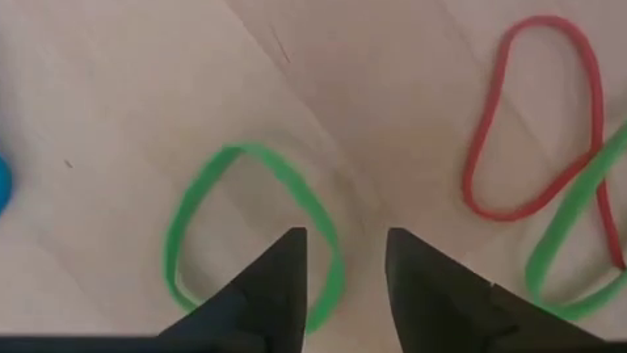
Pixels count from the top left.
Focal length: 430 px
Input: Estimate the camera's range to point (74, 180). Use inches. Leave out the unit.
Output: 5.0
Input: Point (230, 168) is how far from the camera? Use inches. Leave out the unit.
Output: 5.0
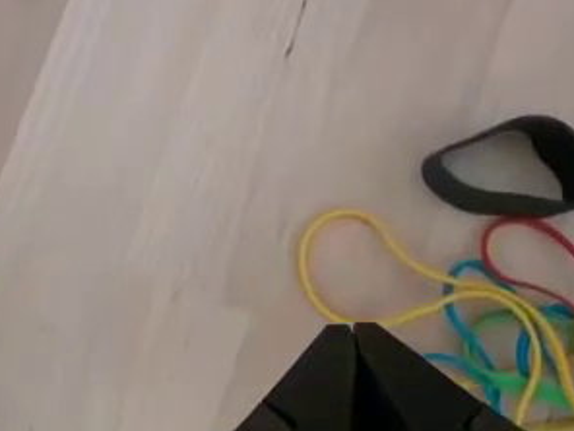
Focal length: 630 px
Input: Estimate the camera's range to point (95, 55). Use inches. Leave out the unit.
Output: 8.2
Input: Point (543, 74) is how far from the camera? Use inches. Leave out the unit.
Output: 8.6
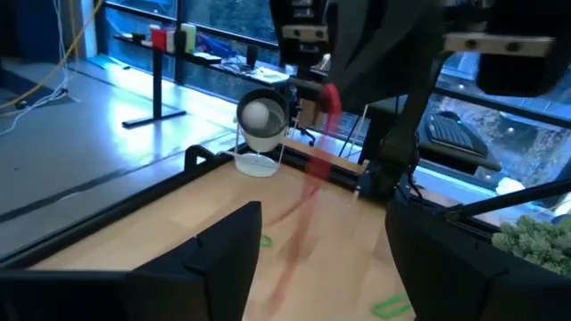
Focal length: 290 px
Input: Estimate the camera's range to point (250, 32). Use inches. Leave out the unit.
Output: 132.1
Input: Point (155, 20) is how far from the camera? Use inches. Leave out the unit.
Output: 151.4
